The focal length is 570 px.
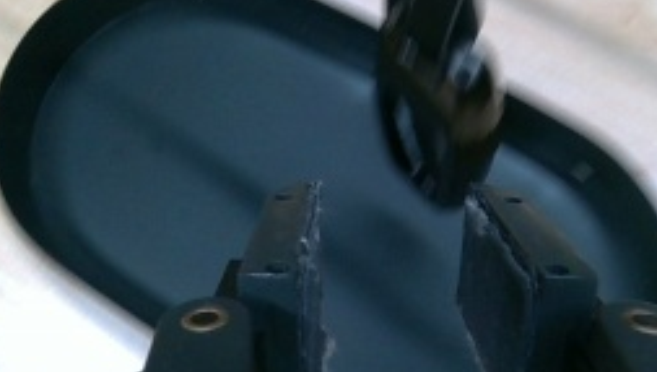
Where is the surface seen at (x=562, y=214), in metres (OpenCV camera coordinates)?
(0.101, 0.012, 0.239)

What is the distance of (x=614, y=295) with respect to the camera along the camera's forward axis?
22.6cm

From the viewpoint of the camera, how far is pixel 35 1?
0.29 meters

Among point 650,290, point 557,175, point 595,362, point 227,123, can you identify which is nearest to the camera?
point 595,362

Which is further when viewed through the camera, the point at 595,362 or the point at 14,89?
the point at 14,89

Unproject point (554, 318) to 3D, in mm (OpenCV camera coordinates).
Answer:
(30, 17, 73)

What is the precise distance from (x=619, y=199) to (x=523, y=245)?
0.17m

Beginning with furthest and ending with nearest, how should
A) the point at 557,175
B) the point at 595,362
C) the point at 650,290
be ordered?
the point at 557,175
the point at 650,290
the point at 595,362

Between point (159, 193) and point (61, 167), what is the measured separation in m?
0.05

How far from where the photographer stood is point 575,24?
0.27 metres

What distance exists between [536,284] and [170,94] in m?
0.23

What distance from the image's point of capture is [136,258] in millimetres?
249

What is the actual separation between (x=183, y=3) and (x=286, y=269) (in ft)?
0.78

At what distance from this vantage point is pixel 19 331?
24.4cm

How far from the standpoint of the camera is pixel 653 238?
21.4cm

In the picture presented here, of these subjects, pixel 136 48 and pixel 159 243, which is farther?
pixel 136 48

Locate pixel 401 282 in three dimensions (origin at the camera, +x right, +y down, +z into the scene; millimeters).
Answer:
(31, 40, 235)

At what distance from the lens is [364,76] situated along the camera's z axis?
26.3 cm

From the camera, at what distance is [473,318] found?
0.313 feet

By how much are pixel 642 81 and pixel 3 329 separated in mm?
306

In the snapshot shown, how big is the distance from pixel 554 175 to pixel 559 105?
3.7cm

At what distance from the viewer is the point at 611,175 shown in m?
0.22

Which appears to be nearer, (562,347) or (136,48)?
(562,347)
